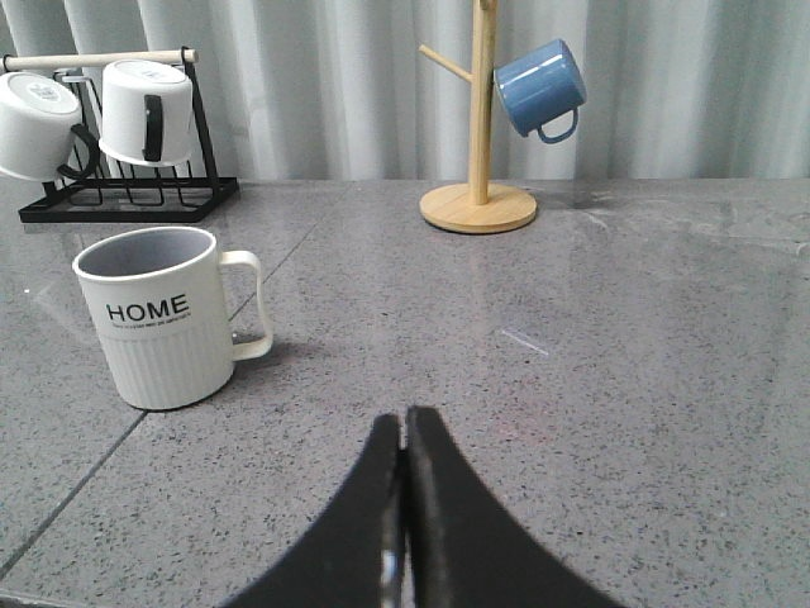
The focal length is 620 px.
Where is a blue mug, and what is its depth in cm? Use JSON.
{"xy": [541, 88], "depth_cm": 58.3}
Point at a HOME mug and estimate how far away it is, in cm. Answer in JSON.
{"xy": [149, 281], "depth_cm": 35.2}
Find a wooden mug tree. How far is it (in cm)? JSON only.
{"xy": [473, 208], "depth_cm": 66.8}
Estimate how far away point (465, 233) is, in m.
0.638
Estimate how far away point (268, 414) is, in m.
0.387
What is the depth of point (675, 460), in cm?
33.3
